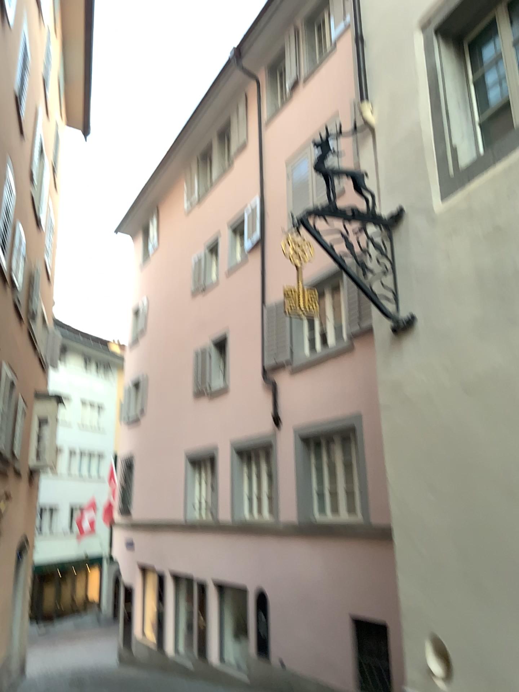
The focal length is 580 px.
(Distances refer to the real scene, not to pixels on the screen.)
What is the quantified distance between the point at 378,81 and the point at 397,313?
80.2 inches

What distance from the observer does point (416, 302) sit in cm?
430

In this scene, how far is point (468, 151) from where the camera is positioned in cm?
409

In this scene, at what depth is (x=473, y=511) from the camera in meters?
3.61

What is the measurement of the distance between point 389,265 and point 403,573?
2.35 metres

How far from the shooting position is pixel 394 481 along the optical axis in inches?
174

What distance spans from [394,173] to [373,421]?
2.03 meters

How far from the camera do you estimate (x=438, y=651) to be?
381 centimetres

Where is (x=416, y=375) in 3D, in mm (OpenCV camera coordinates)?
(1145, 233, 4242)

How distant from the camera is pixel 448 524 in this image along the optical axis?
3.82m

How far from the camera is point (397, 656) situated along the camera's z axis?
4320 millimetres

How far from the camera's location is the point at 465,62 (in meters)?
4.28

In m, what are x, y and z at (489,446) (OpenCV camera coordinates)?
(1.40, 0.62, 3.52)

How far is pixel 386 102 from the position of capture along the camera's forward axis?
4801mm

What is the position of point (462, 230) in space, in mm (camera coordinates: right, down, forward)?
(1358, -769, 3885)
